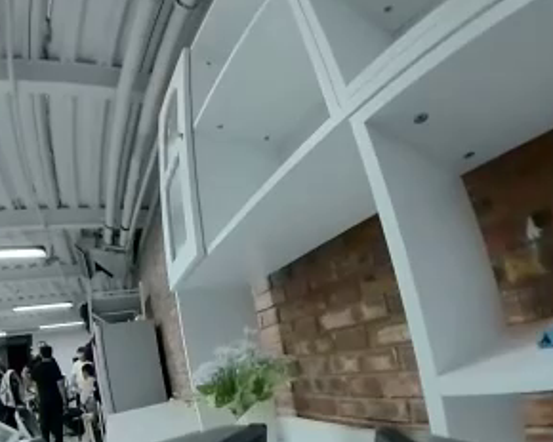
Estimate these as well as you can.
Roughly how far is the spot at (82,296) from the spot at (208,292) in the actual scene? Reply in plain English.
The 3D distance between the spot at (82,296) and the spot at (208,292) comes to 202.9 in.
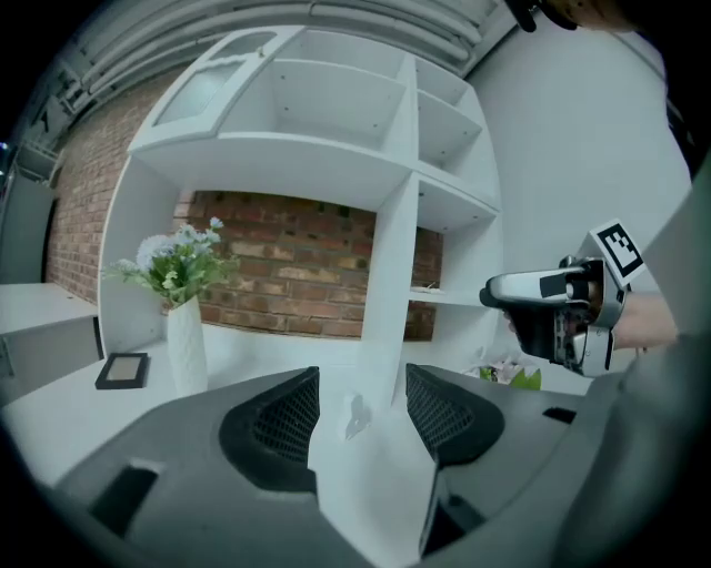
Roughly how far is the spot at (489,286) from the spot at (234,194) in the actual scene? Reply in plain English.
The 3D distance between the spot at (489,286) and the spot at (234,194) comes to 28.5 in.
